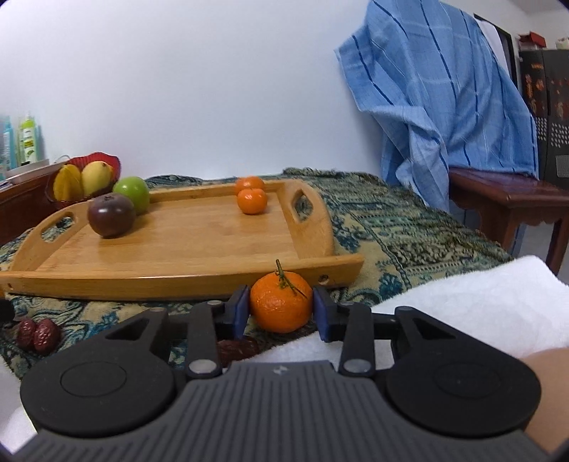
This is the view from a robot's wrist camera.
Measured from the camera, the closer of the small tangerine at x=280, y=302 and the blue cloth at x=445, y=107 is the small tangerine.
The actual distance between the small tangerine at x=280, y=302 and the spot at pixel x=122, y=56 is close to eighty-nine centimetres.
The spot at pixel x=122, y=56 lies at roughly sixty centimetres from the camera.
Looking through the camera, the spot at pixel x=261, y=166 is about seventy-seven centimetres away.
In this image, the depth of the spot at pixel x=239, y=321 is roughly ten centimetres.
